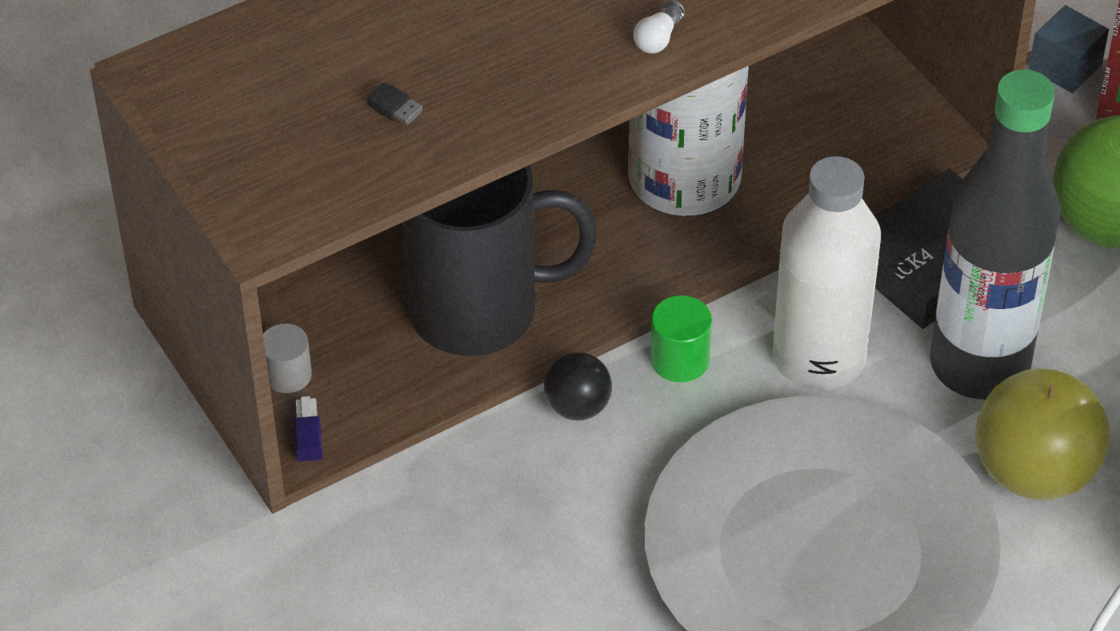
[request] the depth at the mug seen at column 485, row 263? Roughly is fine. Answer in a sentence.
[reply] Its depth is about 167 cm.
[request] Tell me how far it is between the ball seen at column 578, row 386 and the point at column 367, row 59. Roughly is fine. Answer in a sentence.
[reply] They're about 23 cm apart.
[request] What distance separates the bottle seen at column 826, row 279 from the camera? Roughly is fine. Tell me briefly.
[reply] Depth: 165 cm.
[request] Checking: how far is the mug seen at column 485, row 263 from the cylinder seen at column 287, row 358? Roughly is fine. Tell me briefly.
[reply] About 13 cm, straight-line.
[request] Report the depth value at the ball seen at column 578, row 386. Roughly is fine. Tell me briefly.
[reply] Somewhere near 168 cm.
[request] Distance of the point at column 674, row 47 from the lens? Roughly is fine. Answer in a sentence.
[reply] The camera is 162 cm from the point at column 674, row 47.
[request] Give me the direct distance from the point at column 674, row 47 to the point at column 591, row 152. Roughly is fine. Answer in a sentence.
[reply] The distance is about 22 cm.
[request] What's the distance to the point at column 46, row 489 from the camera position? Roughly is fine. Answer in a sentence.
[reply] I'd say 168 cm.
